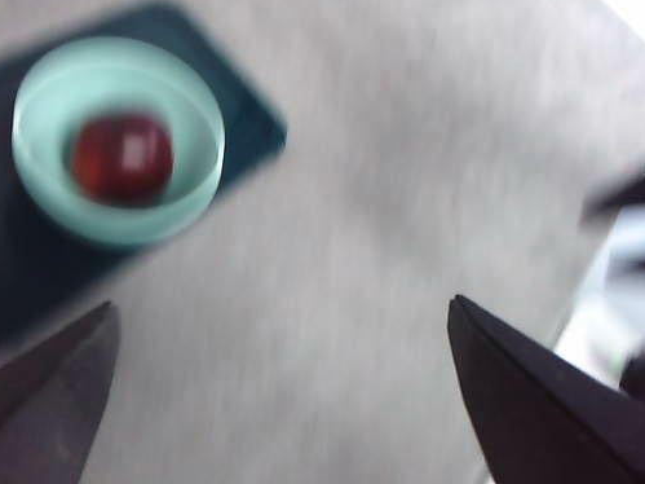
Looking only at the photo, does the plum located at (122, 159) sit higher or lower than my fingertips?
Higher.

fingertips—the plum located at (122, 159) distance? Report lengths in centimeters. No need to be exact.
25cm.

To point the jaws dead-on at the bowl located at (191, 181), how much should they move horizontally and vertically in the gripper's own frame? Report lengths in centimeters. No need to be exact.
Left: 6cm, then down: 7cm.

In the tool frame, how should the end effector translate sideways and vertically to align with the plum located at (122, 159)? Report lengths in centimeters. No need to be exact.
Left: 10cm, then down: 4cm.

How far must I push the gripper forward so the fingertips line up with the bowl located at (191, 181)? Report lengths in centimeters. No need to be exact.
25cm.

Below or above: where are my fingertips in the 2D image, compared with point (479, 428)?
Above.

